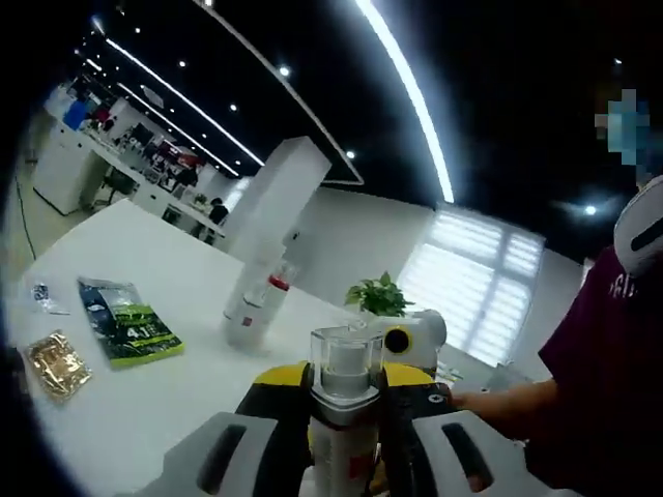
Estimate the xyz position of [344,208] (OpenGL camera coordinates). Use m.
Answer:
(0.056, 0.899, -3.603)

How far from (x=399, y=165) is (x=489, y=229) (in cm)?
148.0

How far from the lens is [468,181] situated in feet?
7.261

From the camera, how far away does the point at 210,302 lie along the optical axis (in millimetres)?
393

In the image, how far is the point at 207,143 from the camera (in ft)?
13.605

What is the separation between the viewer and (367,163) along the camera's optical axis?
292.7 cm

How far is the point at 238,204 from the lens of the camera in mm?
2859

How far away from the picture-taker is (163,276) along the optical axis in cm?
33.1

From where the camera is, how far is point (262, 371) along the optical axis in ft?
0.927

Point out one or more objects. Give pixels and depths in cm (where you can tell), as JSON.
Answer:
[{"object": "small clear packet", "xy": [44, 297]}, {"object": "dark green sachet", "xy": [127, 321]}, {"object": "gold foil sachet", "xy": [53, 363]}, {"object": "potted plant", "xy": [379, 297], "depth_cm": 122.5}]

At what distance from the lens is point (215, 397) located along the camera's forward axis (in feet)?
0.557

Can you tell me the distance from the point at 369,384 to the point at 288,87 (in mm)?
2921

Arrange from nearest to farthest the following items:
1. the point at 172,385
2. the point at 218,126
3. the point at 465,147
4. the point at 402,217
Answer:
the point at 172,385 → the point at 465,147 → the point at 402,217 → the point at 218,126

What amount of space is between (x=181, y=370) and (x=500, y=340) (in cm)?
269.3

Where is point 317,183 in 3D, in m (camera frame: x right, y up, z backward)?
(-0.353, 1.174, -3.123)

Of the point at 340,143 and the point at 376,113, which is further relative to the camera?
the point at 340,143

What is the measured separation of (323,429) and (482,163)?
2.616m

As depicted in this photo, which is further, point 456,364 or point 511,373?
point 456,364
